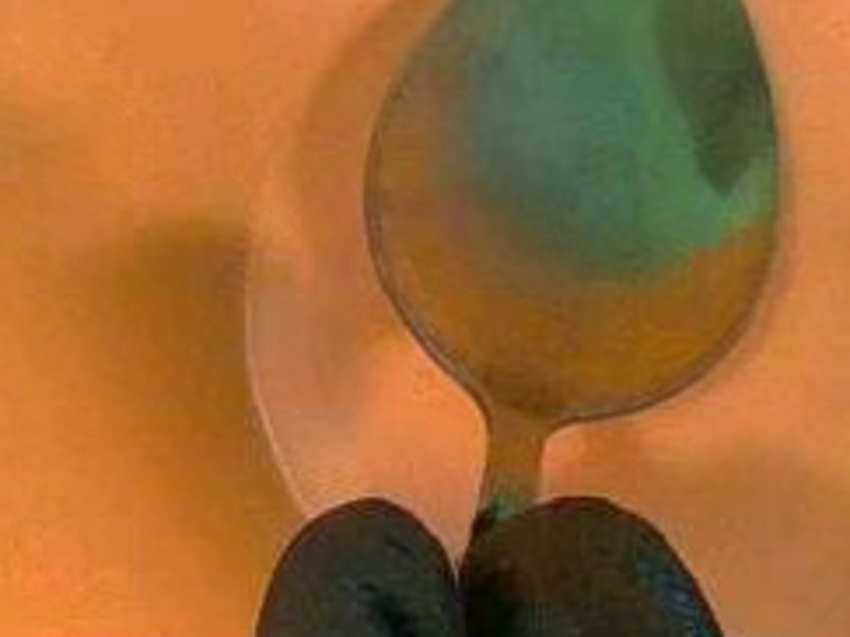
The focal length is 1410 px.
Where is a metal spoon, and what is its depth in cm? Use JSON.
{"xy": [585, 166], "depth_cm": 13.5}
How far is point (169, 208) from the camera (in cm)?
13.5
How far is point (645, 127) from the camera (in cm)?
13.6
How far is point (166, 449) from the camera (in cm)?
13.1
